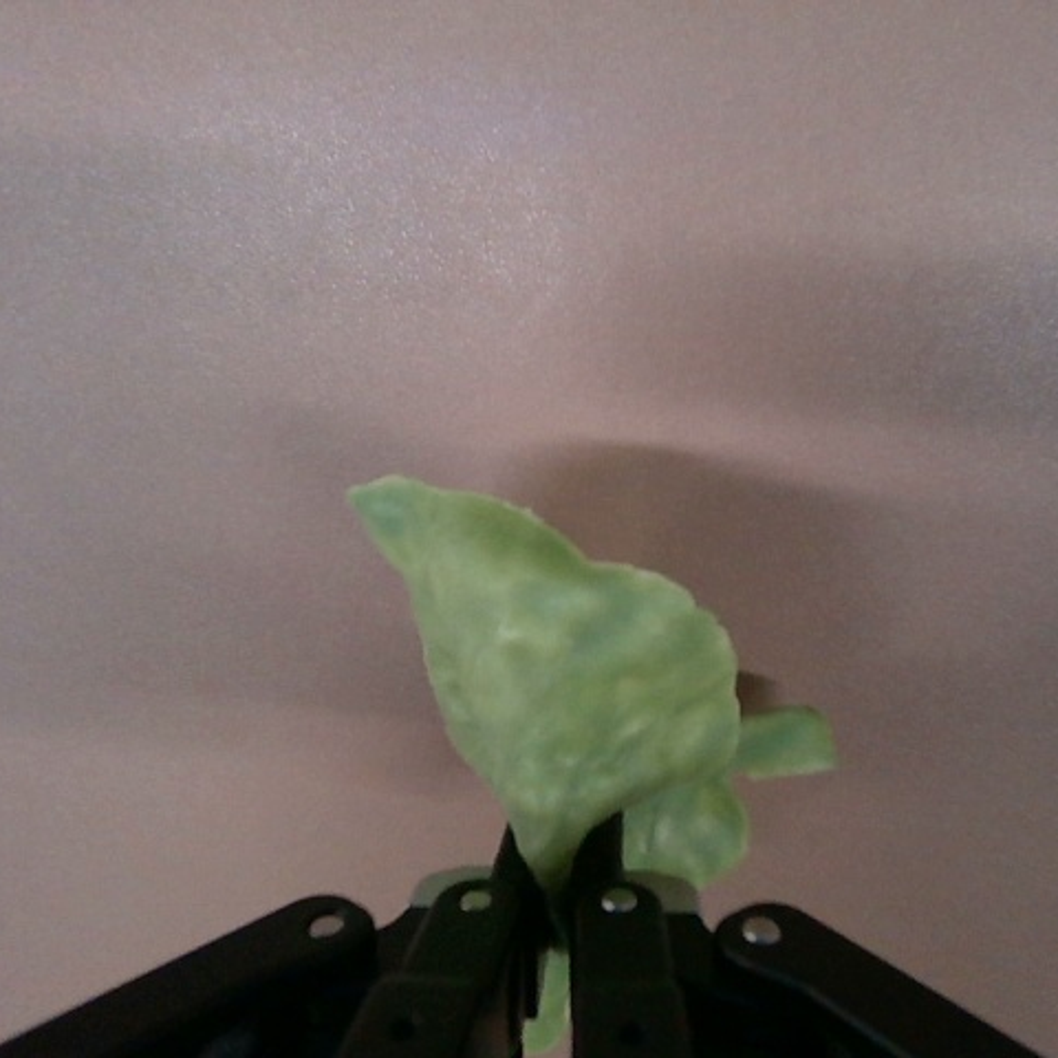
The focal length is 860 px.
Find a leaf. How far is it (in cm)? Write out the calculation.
Location: (560, 688)
Edge pixels: (467, 492), (656, 795)
Span in pixels = √((656 − 467)² + (795 − 492)²) = 357 px
Actual span ≈ 6.0 cm
Depth = focal length × actual span ÷ span in pixels = 860 × 6.0 ÷ 357 = 14.5 cm
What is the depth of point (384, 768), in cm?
22.2
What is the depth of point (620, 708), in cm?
13.9
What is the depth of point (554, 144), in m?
0.177
